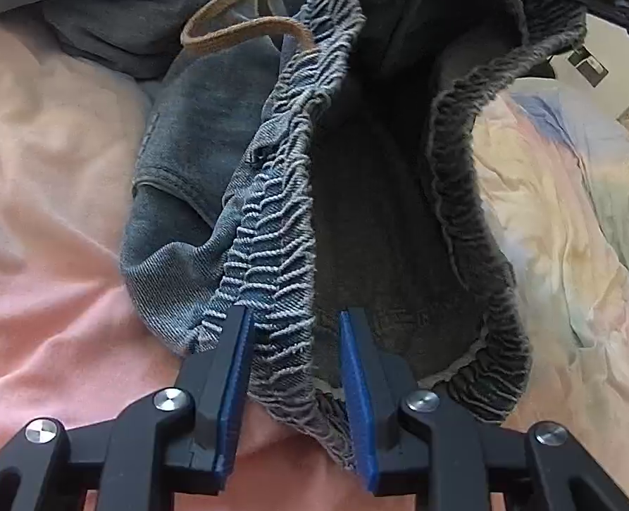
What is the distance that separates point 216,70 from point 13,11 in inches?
6.38

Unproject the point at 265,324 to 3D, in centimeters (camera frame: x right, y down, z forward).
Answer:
(-1.5, 2.1, 13.1)

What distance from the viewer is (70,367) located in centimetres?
13.7

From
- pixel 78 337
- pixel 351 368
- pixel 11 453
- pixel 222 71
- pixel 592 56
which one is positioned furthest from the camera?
pixel 592 56

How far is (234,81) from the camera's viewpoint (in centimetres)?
23.2

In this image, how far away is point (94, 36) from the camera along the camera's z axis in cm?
22.7

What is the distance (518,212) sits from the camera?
51.2 cm

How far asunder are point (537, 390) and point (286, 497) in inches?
9.18

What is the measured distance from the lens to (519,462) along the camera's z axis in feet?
0.226

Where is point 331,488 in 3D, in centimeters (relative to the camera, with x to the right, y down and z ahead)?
(0.8, 9.8, 16.4)

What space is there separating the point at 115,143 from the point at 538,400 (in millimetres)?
336

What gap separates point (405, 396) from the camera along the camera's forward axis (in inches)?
3.27

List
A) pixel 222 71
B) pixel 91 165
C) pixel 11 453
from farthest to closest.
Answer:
pixel 222 71 > pixel 91 165 > pixel 11 453

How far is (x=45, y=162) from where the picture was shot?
173mm

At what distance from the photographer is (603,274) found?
22.57 inches

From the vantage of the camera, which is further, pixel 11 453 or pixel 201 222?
pixel 201 222

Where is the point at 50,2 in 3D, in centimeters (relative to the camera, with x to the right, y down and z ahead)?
(-17.5, -16.4, 21.1)

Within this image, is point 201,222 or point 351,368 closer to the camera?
point 351,368

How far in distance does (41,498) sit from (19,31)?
0.283m

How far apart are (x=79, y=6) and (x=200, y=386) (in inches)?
10.30

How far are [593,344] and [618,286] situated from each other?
25.5cm

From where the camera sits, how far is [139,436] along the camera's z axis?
0.222 ft

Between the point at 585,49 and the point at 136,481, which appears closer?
the point at 136,481
